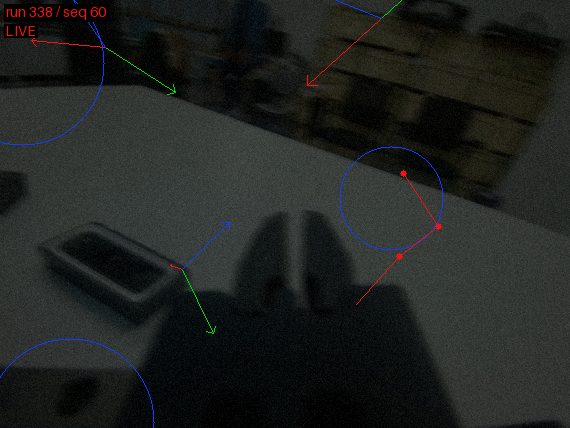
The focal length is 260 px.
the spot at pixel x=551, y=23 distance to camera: 7.3 ft.
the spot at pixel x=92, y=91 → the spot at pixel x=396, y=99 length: 9.0 ft.
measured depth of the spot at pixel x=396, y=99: 8.8 ft.
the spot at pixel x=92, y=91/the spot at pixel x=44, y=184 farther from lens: The spot at pixel x=92, y=91.
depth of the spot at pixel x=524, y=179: 7.3 ft.
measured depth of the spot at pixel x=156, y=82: 7.7 ft.
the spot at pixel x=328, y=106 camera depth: 8.7 ft.
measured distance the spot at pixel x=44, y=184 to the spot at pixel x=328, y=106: 8.9 ft.
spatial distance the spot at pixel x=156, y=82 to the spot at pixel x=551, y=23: 11.8 ft.
